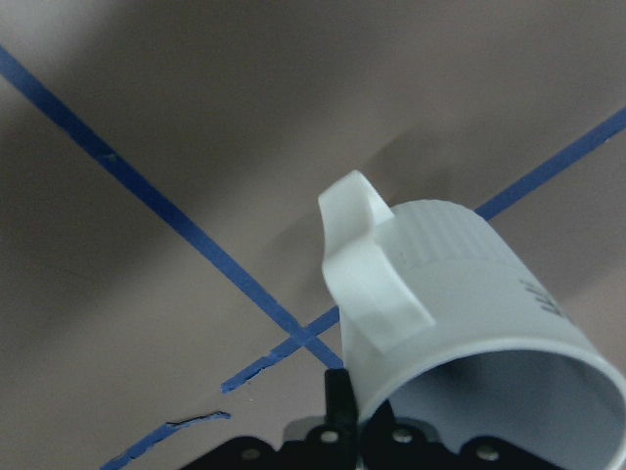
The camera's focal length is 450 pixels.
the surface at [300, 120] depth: 0.199 m.
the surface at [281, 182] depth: 0.212 m.
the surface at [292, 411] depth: 0.279 m.
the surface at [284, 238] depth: 0.225 m.
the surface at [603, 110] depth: 0.204 m.
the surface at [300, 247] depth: 0.228 m.
